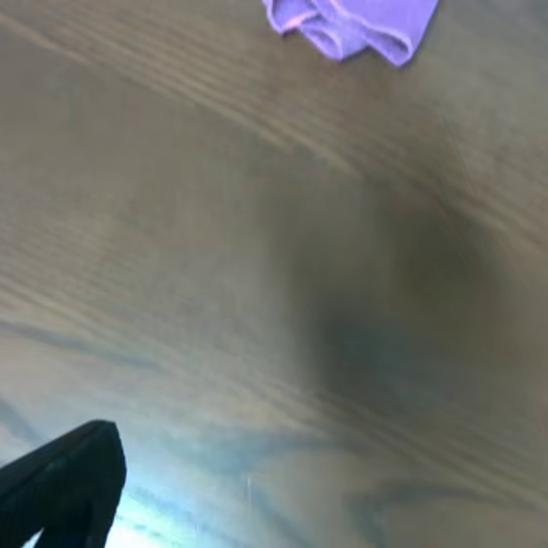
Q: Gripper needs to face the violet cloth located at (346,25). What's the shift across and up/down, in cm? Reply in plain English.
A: The sideways and vertical offset from the gripper's axis to the violet cloth is 0 centimetres right and 8 centimetres up.
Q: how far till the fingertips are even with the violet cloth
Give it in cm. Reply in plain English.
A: The fingertips would draw even with the violet cloth after a forward move of 35 centimetres.
